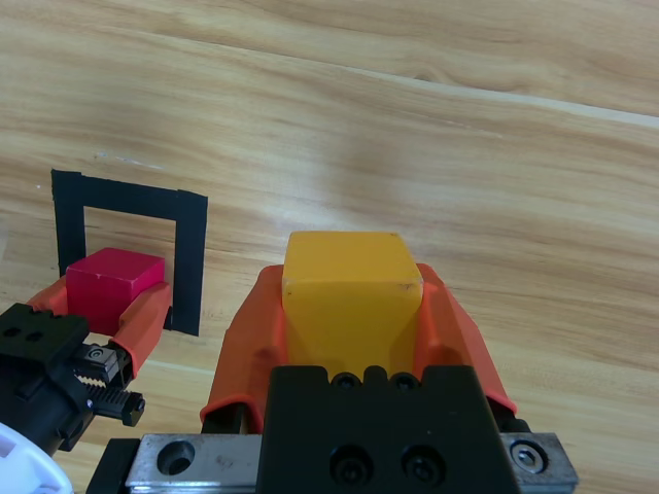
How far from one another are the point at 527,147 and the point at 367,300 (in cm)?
17.3

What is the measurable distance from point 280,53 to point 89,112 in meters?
0.122

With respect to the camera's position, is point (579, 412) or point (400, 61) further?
point (579, 412)

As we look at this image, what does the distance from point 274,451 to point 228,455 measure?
1.5 centimetres

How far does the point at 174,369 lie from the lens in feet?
0.981

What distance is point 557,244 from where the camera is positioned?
0.818 feet

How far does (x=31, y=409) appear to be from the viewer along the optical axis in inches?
6.48

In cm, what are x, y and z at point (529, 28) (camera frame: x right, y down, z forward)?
(10.6, -12.1, 21.2)

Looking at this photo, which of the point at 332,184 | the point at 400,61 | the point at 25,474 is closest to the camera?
the point at 25,474

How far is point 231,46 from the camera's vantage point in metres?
0.225

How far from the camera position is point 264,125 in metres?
0.238

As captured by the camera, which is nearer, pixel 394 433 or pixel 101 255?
pixel 394 433

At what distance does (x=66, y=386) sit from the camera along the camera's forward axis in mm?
175

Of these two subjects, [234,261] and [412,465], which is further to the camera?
[234,261]

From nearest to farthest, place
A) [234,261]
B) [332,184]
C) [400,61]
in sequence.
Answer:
[400,61] → [332,184] → [234,261]

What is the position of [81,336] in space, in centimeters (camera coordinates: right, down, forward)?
(-11.8, 3.8, 19.0)

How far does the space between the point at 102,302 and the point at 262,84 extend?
0.513 ft

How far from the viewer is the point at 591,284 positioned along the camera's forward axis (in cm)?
25.7

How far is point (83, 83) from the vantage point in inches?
9.31

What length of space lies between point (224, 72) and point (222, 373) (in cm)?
19.1

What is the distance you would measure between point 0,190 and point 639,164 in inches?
15.62

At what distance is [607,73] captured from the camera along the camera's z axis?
217mm

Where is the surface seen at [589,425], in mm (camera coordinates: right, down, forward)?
(191, 124, 292)
